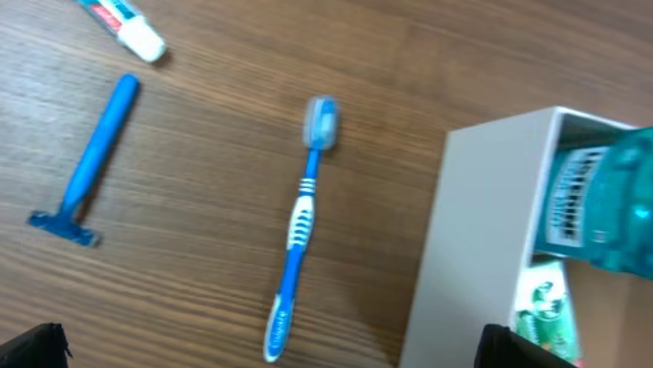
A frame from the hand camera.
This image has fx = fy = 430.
Is the arm lined up on the blue toothbrush at [321, 113], give or take 2 centimetres?
=> No
what sideways move puts the gripper in line with the white ribbed cap at [139, 37] (cm)?
=> left 8.3
Given the gripper's current pointing direction, how far ahead of the fingertips is the blue toothbrush at [321, 113] (cm)? Leave out the unit.
=> 20.5
